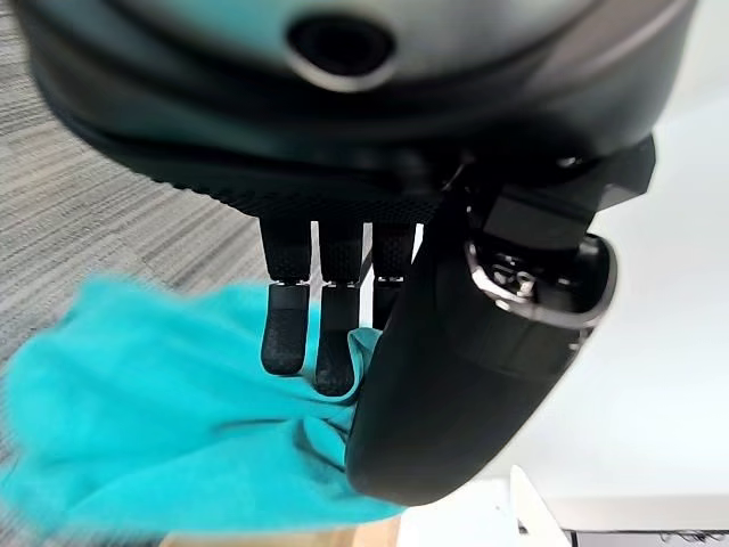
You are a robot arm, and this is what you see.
i need the depth for the surface at (x=570, y=202)
(in cm) Round it. Tell me briefly.
From the lens, the surface at (x=570, y=202) is about 7 centimeters away.
How far is the surface at (x=240, y=190) away from the surface at (x=498, y=209)? (in cm) Round it. Tell me briefly.
Measured point to point, the surface at (x=240, y=190) and the surface at (x=498, y=209) are 5 centimeters apart.
The surface at (x=37, y=299) is how far from the camera? (in cm) Round it. Tell me briefly.
The z-distance from the camera to the surface at (x=37, y=299) is 53 centimeters.
Does the surface at (x=498, y=209) appear closer to the camera than the surface at (x=635, y=35) in this picture?
No
Give the depth of the surface at (x=240, y=190) relative to the camera. (in cm) Round it. Tell me briefly.
From the lens, the surface at (x=240, y=190) is about 8 centimeters away.
Let me check the distance from the surface at (x=570, y=202) to the surface at (x=37, y=299). (in cm) Round it. Tell me briefly.
The real-world distance between the surface at (x=570, y=202) and the surface at (x=37, y=299) is approximately 74 centimeters.
